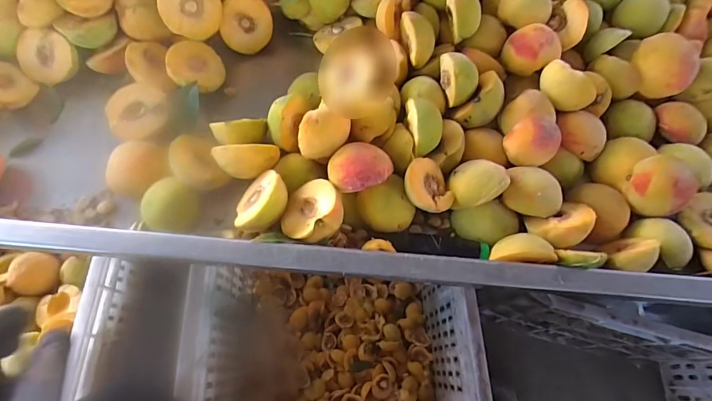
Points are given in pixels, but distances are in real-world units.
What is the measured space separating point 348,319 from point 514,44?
0.511 m

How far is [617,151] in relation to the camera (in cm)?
41.4

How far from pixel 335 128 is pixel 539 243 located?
209 millimetres

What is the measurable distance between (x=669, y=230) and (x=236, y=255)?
41.3 cm

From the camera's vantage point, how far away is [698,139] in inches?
17.44

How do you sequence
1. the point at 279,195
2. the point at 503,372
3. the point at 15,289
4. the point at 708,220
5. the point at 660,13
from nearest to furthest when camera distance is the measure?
1. the point at 279,195
2. the point at 708,220
3. the point at 660,13
4. the point at 15,289
5. the point at 503,372

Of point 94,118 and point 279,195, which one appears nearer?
point 279,195

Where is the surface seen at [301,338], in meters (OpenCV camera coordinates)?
(-0.098, 0.249, 0.697)

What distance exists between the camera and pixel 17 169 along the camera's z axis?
0.417m

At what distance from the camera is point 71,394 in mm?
462

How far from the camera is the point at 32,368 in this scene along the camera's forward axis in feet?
0.778

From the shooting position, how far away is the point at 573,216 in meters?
0.364

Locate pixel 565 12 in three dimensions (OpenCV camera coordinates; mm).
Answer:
(241, -216, 446)

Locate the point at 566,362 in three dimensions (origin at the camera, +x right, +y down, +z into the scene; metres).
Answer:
(0.405, 0.312, 0.745)

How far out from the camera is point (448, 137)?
1.285ft

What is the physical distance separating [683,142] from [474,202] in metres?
0.279

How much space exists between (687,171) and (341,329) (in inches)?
21.33

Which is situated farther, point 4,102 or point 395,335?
point 395,335

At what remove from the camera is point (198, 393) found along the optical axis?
474 millimetres

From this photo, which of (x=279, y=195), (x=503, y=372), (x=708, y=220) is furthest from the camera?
(x=503, y=372)

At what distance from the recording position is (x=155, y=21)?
1.428 ft

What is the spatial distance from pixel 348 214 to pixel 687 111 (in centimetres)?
40.1

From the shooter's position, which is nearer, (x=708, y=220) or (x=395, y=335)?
(x=708, y=220)
